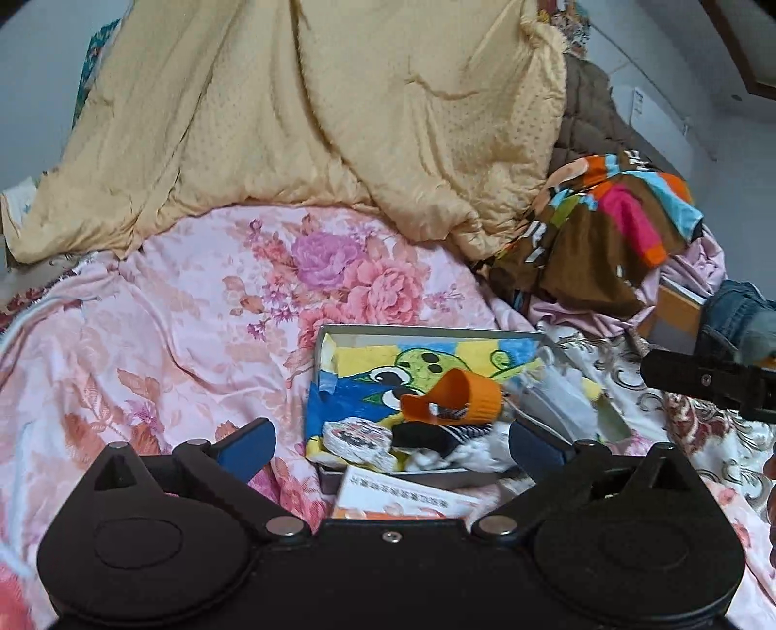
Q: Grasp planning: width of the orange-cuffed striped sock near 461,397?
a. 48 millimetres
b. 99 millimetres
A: a.
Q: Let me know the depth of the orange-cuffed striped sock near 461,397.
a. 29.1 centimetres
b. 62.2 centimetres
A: a.
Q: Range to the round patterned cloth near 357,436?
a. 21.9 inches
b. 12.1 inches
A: b.
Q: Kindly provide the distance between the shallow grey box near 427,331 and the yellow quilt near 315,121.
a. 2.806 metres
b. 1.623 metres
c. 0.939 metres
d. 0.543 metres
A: d.
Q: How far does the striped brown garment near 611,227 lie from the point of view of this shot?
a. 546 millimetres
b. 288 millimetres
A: a.
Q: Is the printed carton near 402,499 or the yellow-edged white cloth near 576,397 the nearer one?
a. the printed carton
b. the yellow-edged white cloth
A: a.
